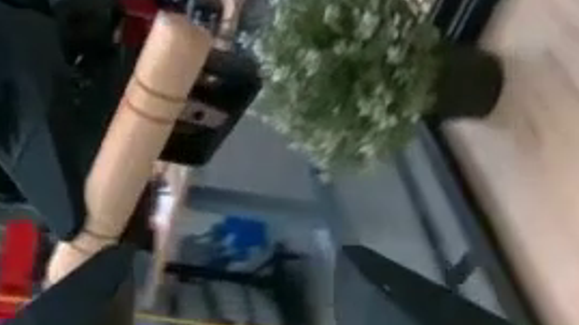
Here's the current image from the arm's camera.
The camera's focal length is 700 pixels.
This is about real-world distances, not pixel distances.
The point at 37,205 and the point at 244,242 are 3.48 m apart.
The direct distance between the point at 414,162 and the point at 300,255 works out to 1.04 m.
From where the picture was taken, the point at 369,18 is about 0.56 m away.
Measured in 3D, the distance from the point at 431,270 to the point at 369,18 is 1.90 m.
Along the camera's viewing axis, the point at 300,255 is 3.42 m out.
